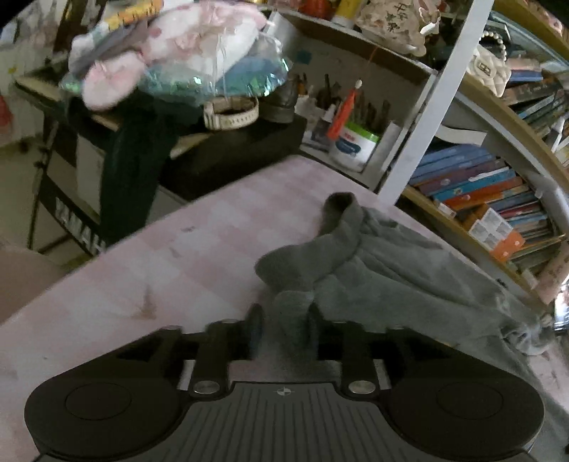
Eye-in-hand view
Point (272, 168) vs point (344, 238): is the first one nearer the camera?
No
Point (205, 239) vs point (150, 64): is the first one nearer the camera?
Yes
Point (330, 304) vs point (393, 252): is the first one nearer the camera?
Yes
